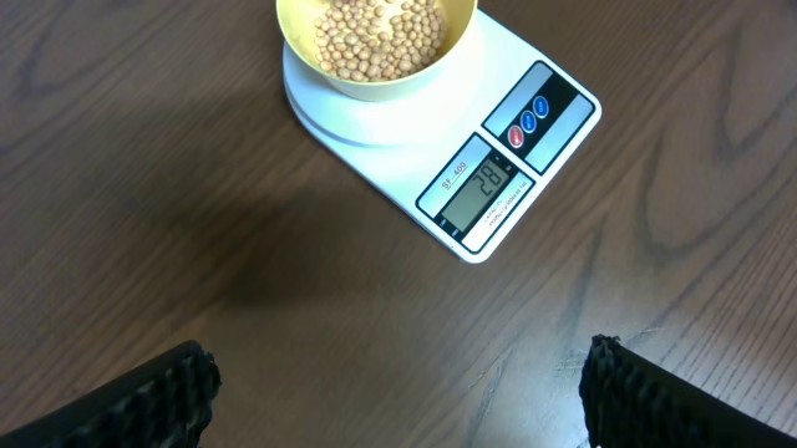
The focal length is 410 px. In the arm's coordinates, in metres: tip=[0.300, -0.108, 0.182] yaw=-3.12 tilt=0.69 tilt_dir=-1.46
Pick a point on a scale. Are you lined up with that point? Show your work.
Scale: at (461, 148)
Going straight down, the gripper lands at: (416, 335)
Gap right in the image ~ 0.031 m
Gap up in the image ~ 0.126 m
Image right, in the arm's axes = (cos(yaw), sin(yaw)) = (cos(-3.12), sin(-3.12)) = (-1.000, -0.022)
Image up, in the arm's axes = (-sin(yaw), cos(yaw)) = (0.022, -1.000)
Move = gap right * image right + gap up * image up = 0.031 * (-1.000, -0.022) + 0.126 * (0.022, -1.000) = (-0.028, -0.127) m
New position = tip + move = (0.300, -0.108) + (-0.028, -0.127) = (0.272, -0.235) m
Distance to move = sqrt((-0.028)**2 + (-0.127)**2) = 0.130 m
Lined up (within 0.02 m)? 0.130 >= 0.02, so no
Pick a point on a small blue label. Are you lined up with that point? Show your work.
Small blue label: at (541, 103)
Going straight down, the gripper lands at: (416, 335)
Gap right in the image ~ 0.088 m
Gap up in the image ~ 0.161 m
Image right, in the arm's axes = (cos(yaw), sin(yaw)) = (cos(-3.12), sin(-3.12)) = (-1.000, -0.022)
Image up, in the arm's axes = (-sin(yaw), cos(yaw)) = (0.022, -1.000)
Move = gap right * image right + gap up * image up = 0.088 * (-1.000, -0.022) + 0.161 * (0.022, -1.000) = (-0.084, -0.163) m
New position = tip + move = (0.300, -0.108) + (-0.084, -0.163) = (0.216, -0.271) m
Distance to move = sqrt((-0.084)**2 + (-0.163)**2) = 0.183 m
Lined up (within 0.02 m)? 0.183 >= 0.02, so no
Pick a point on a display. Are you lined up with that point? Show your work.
Display: at (482, 187)
Going straight down, the gripper lands at: (416, 335)
Gap right in the image ~ 0.045 m
Gap up in the image ~ 0.100 m
Image right, in the arm's axes = (cos(yaw), sin(yaw)) = (cos(-3.12), sin(-3.12)) = (-1.000, -0.022)
Image up, in the arm's axes = (-sin(yaw), cos(yaw)) = (0.022, -1.000)
Move = gap right * image right + gap up * image up = 0.045 * (-1.000, -0.022) + 0.100 * (0.022, -1.000) = (-0.043, -0.101) m
New position = tip + move = (0.300, -0.108) + (-0.043, -0.101) = (0.257, -0.209) m
Distance to move = sqrt((-0.043)**2 + (-0.101)**2) = 0.110 m
Lined up (within 0.02 m)? 0.110 >= 0.02, so no
